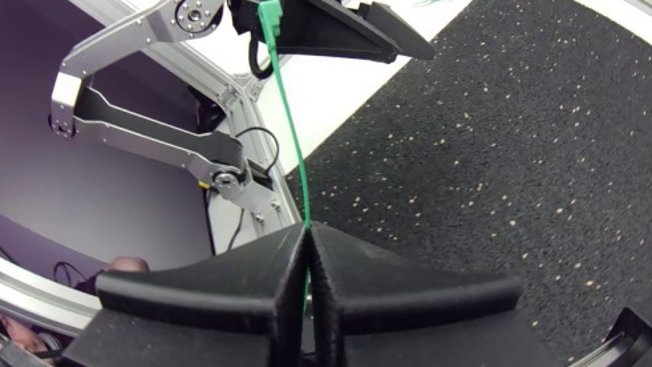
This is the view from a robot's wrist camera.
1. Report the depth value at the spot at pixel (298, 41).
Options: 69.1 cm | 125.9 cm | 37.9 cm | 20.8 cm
20.8 cm
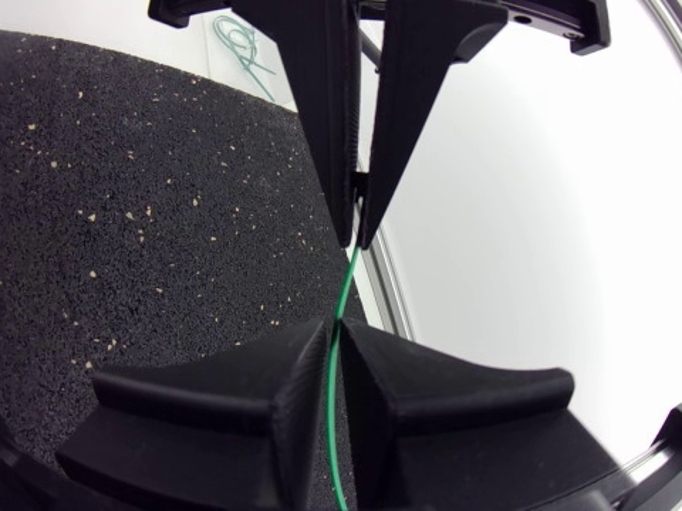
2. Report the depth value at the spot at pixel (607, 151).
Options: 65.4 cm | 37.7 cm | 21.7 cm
37.7 cm
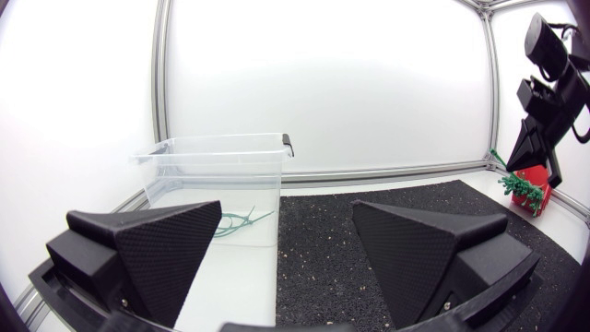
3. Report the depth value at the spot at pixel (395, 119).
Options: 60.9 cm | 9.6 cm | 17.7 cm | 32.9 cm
60.9 cm
